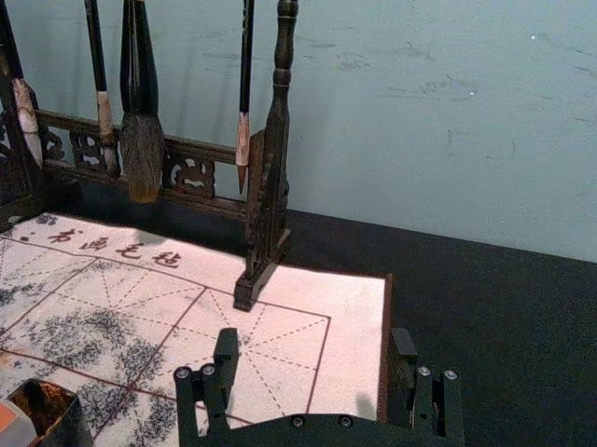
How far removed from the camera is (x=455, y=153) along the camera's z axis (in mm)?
370

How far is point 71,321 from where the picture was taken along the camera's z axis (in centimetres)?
24.8

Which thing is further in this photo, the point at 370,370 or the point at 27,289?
the point at 27,289

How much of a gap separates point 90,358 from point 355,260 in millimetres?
225

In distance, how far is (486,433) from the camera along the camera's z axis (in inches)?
8.02

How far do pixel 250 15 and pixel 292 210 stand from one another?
0.769 feet

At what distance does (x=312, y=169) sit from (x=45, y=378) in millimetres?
296

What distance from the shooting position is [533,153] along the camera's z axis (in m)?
0.355

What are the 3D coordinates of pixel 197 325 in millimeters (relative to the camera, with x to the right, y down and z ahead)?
(-69, 71, 255)

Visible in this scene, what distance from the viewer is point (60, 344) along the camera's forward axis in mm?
232

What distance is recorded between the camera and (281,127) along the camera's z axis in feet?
0.832

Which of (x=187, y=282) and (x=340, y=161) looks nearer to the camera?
(x=187, y=282)

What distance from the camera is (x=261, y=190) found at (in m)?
0.262

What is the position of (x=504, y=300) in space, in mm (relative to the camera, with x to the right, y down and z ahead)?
(176, 65, 309)

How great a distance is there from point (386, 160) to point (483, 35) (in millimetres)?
139

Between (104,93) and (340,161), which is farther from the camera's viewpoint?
(340,161)

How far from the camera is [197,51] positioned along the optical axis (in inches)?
15.02
